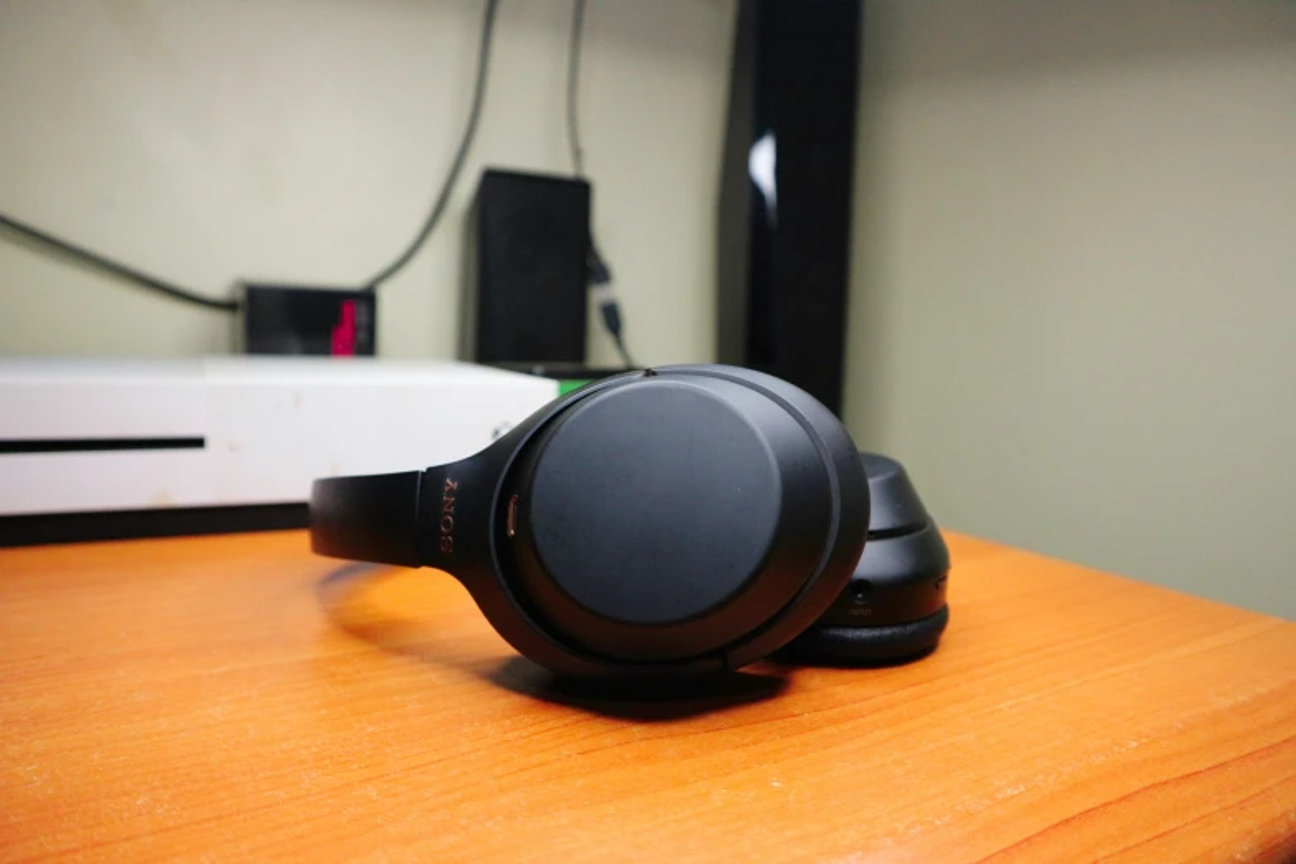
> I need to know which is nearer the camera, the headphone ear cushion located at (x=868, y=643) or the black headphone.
The black headphone
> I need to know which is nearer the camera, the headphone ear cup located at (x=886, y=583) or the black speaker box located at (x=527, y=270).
The headphone ear cup
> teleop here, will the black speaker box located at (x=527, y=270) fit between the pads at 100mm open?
Yes
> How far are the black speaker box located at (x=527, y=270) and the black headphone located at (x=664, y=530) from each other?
462mm
